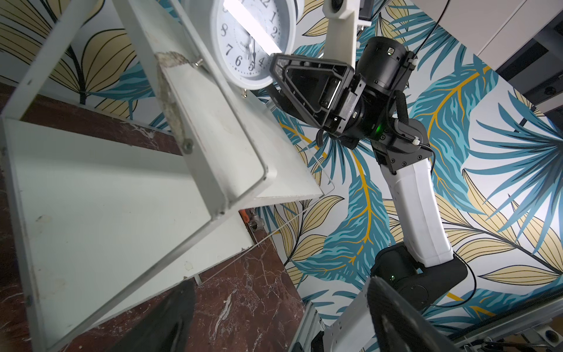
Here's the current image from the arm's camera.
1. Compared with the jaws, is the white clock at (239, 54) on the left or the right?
Left, as far as I can tell.
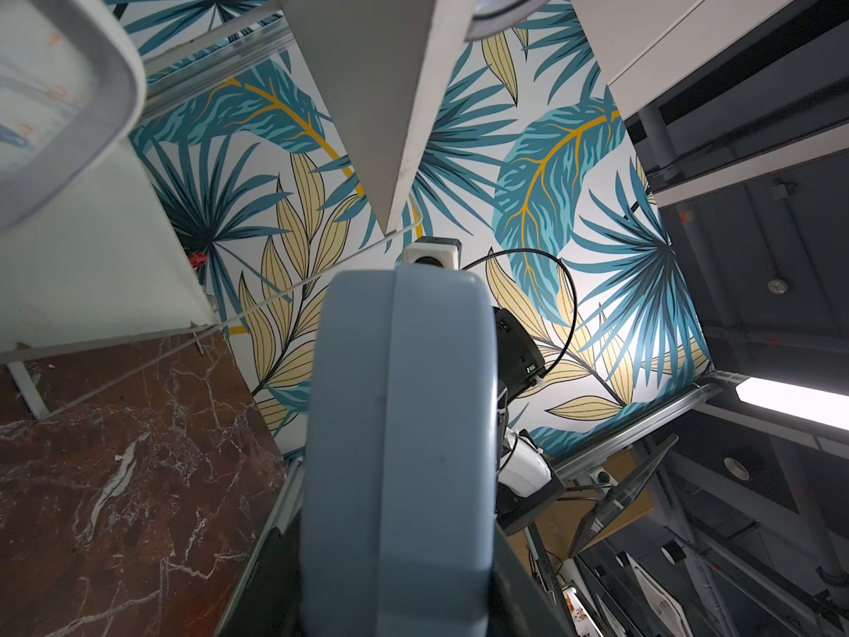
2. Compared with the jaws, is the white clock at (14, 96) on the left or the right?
Left, as far as I can tell.
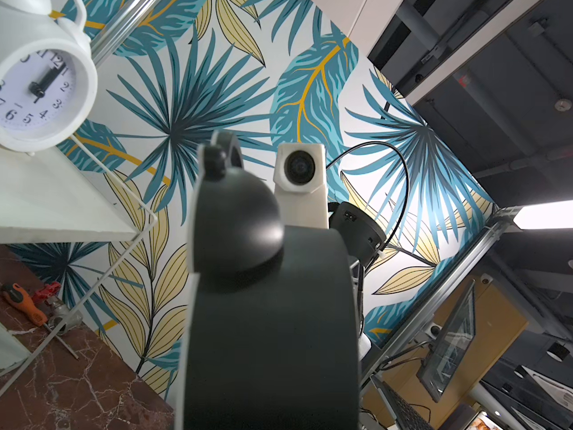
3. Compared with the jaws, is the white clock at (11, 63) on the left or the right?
Left, as far as I can tell.
